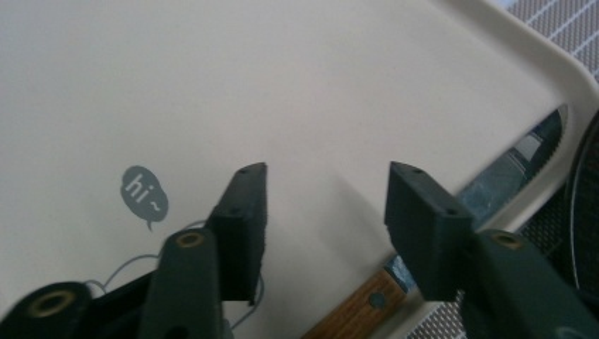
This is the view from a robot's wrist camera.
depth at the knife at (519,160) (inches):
5.1
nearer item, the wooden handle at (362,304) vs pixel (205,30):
wooden handle at (362,304)
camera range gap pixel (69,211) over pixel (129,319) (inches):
3.4
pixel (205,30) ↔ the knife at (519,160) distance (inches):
6.6
